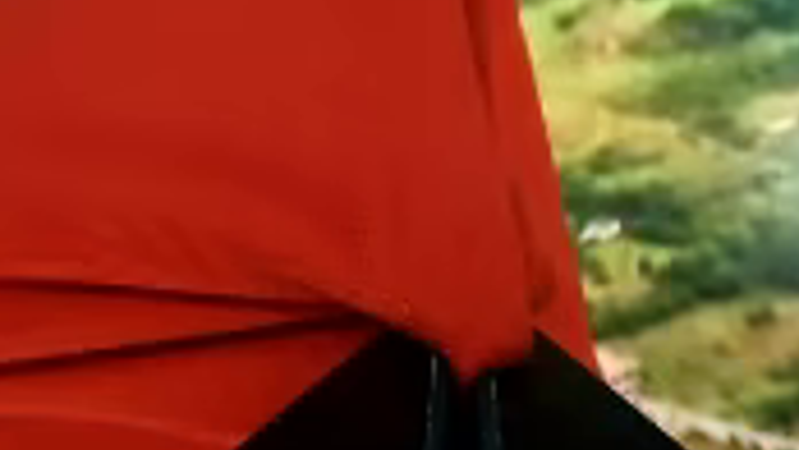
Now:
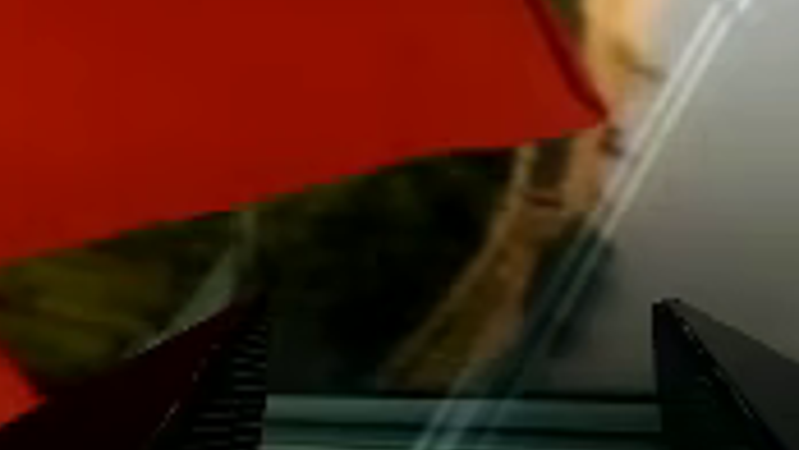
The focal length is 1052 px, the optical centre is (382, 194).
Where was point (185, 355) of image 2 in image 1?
on the gripper
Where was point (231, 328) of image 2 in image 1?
on the gripper
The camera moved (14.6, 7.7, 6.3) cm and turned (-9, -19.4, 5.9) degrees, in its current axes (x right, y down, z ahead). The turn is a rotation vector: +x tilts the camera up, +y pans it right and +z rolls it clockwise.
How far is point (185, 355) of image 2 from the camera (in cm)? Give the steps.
In image 1: it moves with the camera, so can't triangulate
Depth ≈ 15.1 cm
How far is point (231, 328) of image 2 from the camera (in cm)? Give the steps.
In image 1: it moves with the camera, so can't triangulate
Depth ≈ 15.9 cm
